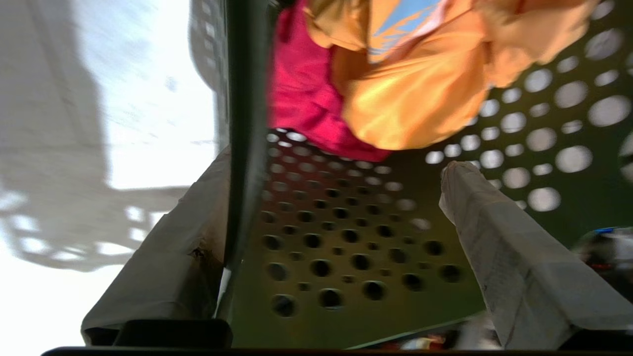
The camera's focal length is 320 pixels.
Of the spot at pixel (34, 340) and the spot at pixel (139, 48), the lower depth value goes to the spot at pixel (139, 48).
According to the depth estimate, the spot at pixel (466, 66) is 24.9 cm from the camera.
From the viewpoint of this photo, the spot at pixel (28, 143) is 39.7 cm away.
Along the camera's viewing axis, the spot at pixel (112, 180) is 46.3 cm out.
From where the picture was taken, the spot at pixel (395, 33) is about 22.4 cm away.
